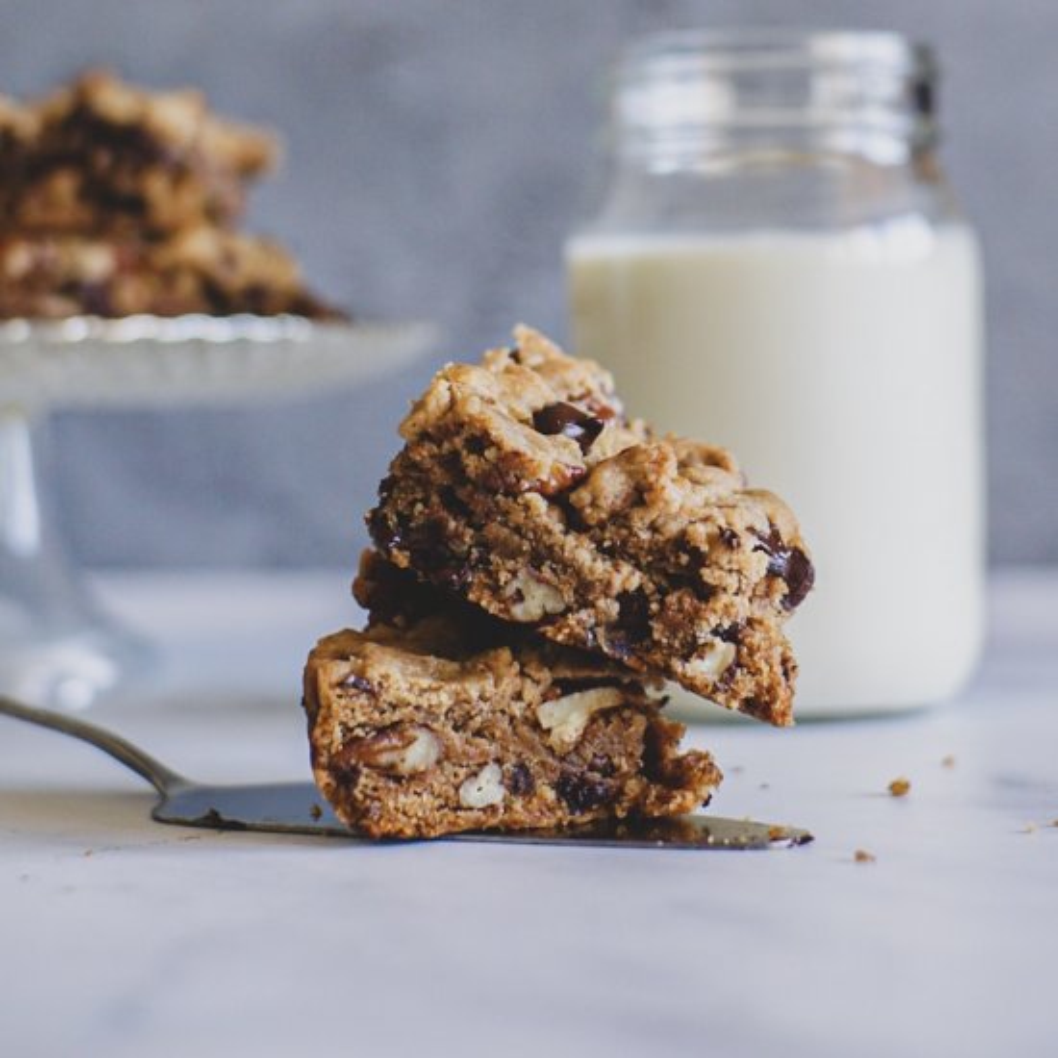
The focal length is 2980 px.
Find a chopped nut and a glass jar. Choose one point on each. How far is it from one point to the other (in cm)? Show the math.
Chopped nut: at (399, 749), depth: about 44.0 cm
Glass jar: at (808, 326), depth: about 54.7 cm
Difference in the image plane: about 9.9 cm
Depth difference = 54.7 - 44.0 = 10.7 cm
Distance = sqrt(difference in the image plane^2 + depth difference^2) = sqrt(9.9^2 + 10.7^2) = 14.6 cm
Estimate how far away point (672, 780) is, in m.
0.451
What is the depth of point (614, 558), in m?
0.441
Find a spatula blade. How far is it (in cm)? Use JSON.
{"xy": [326, 824], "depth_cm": 45.1}
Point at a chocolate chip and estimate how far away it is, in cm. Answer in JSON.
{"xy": [787, 568], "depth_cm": 44.3}
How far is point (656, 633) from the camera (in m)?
0.440
